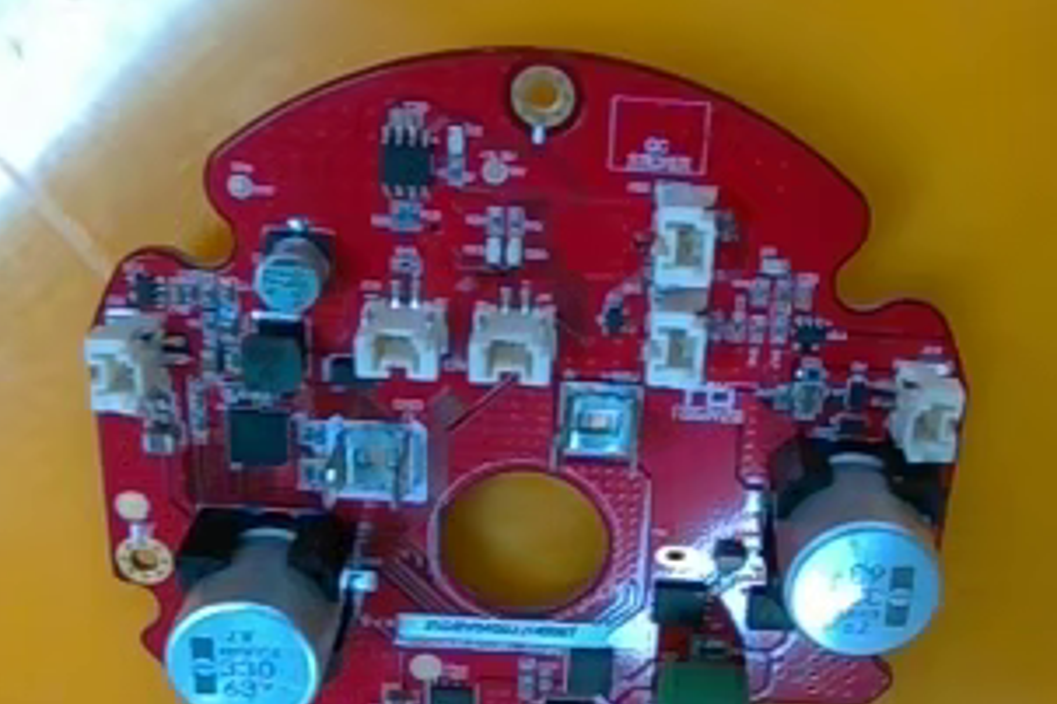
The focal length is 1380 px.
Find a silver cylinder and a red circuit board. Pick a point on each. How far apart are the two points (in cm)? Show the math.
Silver cylinder: pixel (257, 642), depth ≈ 13.6 cm
Red circuit board: pixel (442, 190), depth ≈ 13.5 cm
Offset across the image ≈ 4.8 cm
Depth offset = 13.6 − 13.5 = 0.1 cm
Total distance = √(offset across the image² + depth offset²) = √(4.8² + 0.1²) = 4.8 cm
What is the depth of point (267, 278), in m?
0.13
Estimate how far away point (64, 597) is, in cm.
16.1
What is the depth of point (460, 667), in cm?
15.8
